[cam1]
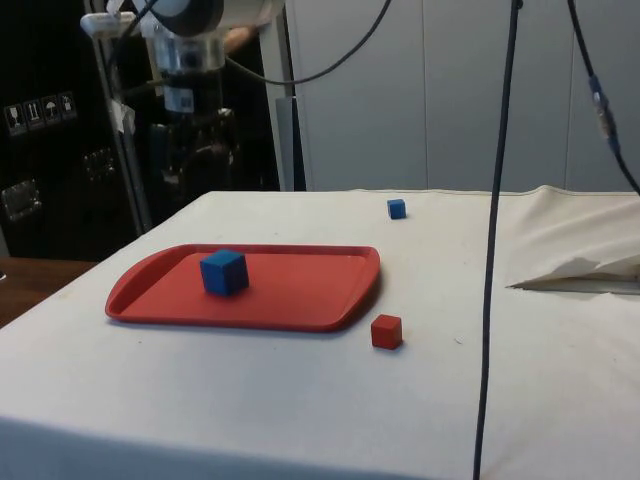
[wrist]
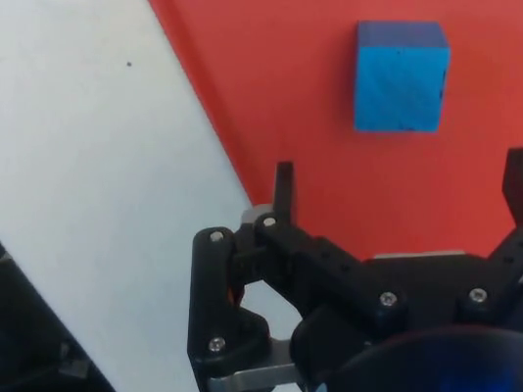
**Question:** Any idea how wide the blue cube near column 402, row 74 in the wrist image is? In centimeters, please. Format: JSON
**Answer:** {"estimate_cm": 4.9}

